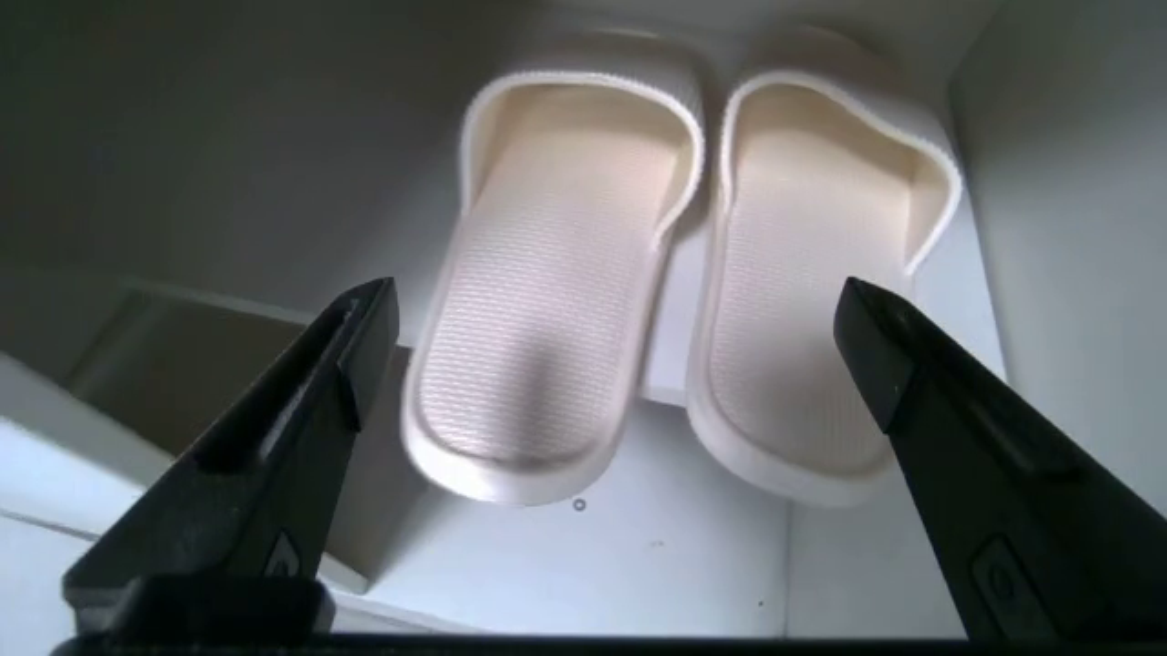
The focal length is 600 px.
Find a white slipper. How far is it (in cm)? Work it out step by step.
Pixel: (580, 130)
Edges: (452, 243), (655, 288)
Size in the image = √((655 - 452)² + (288 - 243)²) = 208 px
Physical size ≈ 7.4 cm
Depth = focal length · physical size / size in the image = 600 · 7.4 / 208 = 21.3 cm
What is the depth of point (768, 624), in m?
0.368
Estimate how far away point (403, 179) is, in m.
0.247
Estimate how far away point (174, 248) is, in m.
0.231
